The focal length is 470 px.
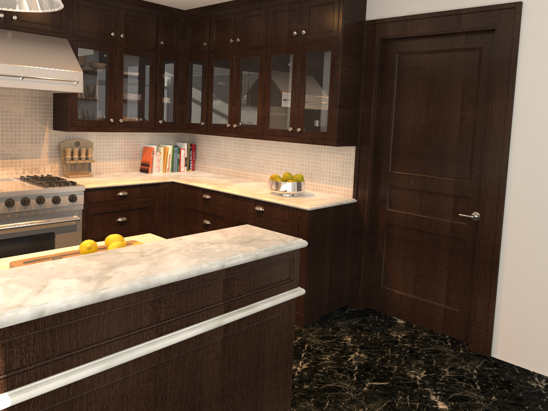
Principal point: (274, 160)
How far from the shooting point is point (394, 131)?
3.72 metres

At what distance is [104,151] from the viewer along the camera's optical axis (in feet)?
15.3

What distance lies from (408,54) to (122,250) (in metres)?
2.81

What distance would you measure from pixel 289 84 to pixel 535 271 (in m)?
2.23

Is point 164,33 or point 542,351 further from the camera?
point 164,33

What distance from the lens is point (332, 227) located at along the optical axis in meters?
3.68

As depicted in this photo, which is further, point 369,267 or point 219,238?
point 369,267

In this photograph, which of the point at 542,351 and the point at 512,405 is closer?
the point at 512,405

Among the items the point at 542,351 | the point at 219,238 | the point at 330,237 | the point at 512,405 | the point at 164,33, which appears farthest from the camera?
the point at 164,33

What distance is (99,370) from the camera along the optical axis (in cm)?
118

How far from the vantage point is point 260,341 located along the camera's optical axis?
166cm

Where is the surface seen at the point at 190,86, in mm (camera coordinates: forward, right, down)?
(4840, -852, -762)

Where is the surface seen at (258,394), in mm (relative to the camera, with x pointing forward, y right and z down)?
(1677, -56, 830)

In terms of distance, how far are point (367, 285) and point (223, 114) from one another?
2029 mm

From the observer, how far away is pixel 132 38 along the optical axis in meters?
4.46

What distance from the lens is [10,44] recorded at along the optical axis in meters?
3.59

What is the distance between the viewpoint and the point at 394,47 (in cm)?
368

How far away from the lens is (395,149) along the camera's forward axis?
372 centimetres

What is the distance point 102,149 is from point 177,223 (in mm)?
1051

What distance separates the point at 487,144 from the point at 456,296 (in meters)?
1.14

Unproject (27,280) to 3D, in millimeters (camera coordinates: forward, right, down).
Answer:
(1214, -635, 308)

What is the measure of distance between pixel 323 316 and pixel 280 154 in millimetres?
1507

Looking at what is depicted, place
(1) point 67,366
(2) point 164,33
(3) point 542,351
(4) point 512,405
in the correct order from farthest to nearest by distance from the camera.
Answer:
1. (2) point 164,33
2. (3) point 542,351
3. (4) point 512,405
4. (1) point 67,366
